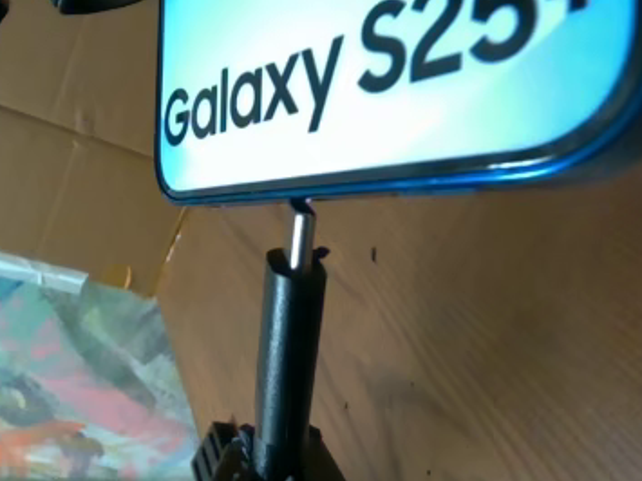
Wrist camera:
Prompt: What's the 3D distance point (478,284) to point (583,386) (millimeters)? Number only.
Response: 94

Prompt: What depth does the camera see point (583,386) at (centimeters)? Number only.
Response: 31.2

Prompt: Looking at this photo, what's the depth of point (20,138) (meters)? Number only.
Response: 0.736

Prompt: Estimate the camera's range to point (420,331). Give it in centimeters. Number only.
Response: 41.6

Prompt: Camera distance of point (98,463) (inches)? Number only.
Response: 41.7

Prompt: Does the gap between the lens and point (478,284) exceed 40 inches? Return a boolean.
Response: False

